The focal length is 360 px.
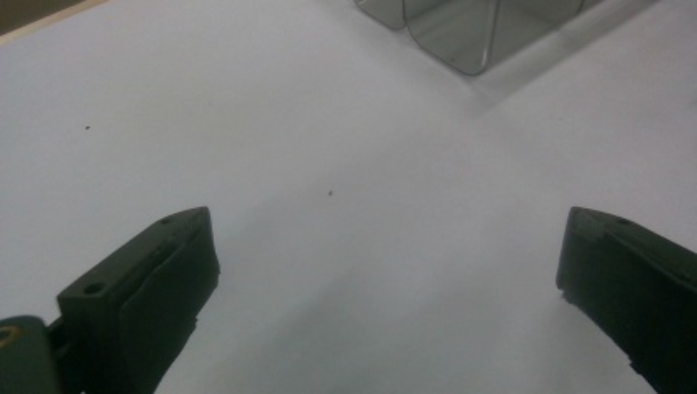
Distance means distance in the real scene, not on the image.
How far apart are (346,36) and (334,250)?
0.14 metres

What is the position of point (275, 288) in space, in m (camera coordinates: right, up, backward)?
(-0.028, -0.034, -0.135)

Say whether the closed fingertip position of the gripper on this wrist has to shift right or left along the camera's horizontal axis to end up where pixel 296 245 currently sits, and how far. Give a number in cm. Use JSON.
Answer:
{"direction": "left", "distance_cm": 3.0}

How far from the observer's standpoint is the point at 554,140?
0.15m

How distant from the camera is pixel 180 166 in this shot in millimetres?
180

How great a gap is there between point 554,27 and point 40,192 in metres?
0.28

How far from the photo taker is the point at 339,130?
0.574 ft

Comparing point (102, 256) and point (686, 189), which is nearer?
point (686, 189)

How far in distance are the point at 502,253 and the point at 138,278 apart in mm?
112

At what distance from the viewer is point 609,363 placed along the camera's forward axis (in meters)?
0.10

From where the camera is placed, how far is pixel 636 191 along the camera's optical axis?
0.431ft

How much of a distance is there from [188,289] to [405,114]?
12.9cm

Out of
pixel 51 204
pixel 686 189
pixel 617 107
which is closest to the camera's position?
pixel 686 189

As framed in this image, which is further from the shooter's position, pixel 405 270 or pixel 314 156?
pixel 314 156

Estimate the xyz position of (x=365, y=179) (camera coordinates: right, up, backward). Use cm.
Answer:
(0.7, 0.8, -15.6)

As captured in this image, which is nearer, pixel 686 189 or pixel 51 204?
pixel 686 189

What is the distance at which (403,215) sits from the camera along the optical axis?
0.14 meters

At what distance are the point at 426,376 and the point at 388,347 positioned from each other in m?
0.01

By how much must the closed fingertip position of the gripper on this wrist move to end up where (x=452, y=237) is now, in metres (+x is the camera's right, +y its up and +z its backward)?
(0.030, -0.008, -0.021)

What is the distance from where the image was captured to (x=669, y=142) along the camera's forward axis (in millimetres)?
140

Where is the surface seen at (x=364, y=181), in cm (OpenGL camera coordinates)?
(0.7, 0.7, -15.5)

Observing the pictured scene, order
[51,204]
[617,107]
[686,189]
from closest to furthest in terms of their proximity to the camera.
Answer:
[686,189], [617,107], [51,204]

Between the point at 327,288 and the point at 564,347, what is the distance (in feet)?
0.26

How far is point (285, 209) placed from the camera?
6.08 inches

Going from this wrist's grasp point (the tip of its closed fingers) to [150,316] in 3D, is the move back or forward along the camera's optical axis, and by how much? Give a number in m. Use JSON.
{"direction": "back", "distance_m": 0.047}

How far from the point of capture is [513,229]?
13.2cm

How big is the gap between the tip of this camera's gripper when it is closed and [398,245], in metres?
0.03
